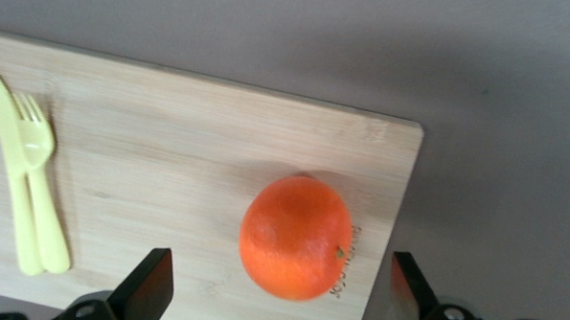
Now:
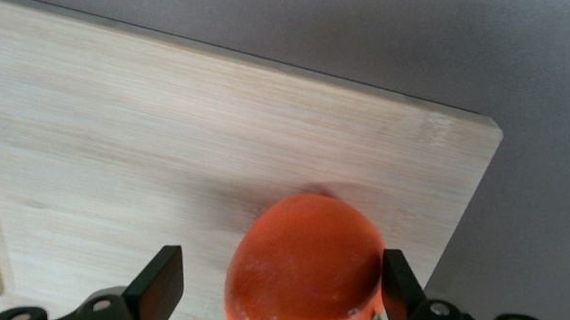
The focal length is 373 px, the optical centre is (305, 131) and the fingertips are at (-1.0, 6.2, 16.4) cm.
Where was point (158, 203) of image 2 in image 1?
[188, 191]
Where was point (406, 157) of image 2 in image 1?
[359, 151]
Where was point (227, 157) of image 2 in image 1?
[236, 155]
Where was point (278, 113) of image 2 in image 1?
[270, 123]
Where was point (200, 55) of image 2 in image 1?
[218, 85]
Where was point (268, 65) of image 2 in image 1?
[262, 91]
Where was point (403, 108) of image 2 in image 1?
[353, 117]
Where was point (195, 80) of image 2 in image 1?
[215, 103]
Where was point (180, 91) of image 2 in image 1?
[204, 110]
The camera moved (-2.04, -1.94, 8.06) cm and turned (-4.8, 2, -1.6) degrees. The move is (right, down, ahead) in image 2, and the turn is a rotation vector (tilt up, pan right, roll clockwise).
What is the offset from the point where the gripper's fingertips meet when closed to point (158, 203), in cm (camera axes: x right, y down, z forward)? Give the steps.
Same point in image 1: (188, 191)
Lens distortion: small
Without the rotation = (188, 191) rotated by (4.8, -2, 1.6) degrees = (174, 156)
Parallax in y = 156 - 203 = -47 px
Pixels from centre = 156 - 131 = 25 px
Depth = (focal length · move down - pixels from centre · move ahead) / parallax = (373 · (-1.94) - 25 · 8.06) / (-47) = (-723.62 - 201.5) / (-47) = -925.12 / (-47) = 19.7 cm
Right of the camera = (x - centre x) · depth / focal length = (158 - 305) · 19.7 / 373 = -7.8 cm
Down from the camera = (y - centre y) · depth / focal length = (203 - 131) · 19.7 / 373 = 3.8 cm
From the fingertips = (right, down, depth) - fingertips = (-7.8, 3.8, 19.7) - (-1.0, 6.2, 16.4) = (-6.8, -2.4, 3.3) cm
Between the fingers? no
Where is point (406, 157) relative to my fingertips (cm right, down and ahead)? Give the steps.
Same point in image 1: (359, 151)
Lens distortion: small
Without the rotation = (359, 151) rotated by (4.8, -2, 1.6) degrees = (346, 121)
Parallax in x = 346 - 406 = -60 px
Pixels from centre = 346 - 305 = 41 px
Depth = (focal length · move right - pixels from centre · move ahead) / parallax = (373 · (-2.04) - 41 · 8.06) / (-60) = (-760.92 - 330.46) / (-60) = -1091.38 / (-60) = 18.2 cm
Right of the camera = (x - centre x) · depth / focal length = (406 - 305) · 18.2 / 373 = 4.9 cm
Down from the camera = (y - centre y) · depth / focal length = (157 - 131) · 18.2 / 373 = 1.3 cm
From the fingertips = (right, down, depth) - fingertips = (4.9, 1.3, 18.2) - (-1.0, 6.2, 16.4) = (5.9, -4.9, 1.8) cm
Between the fingers? no
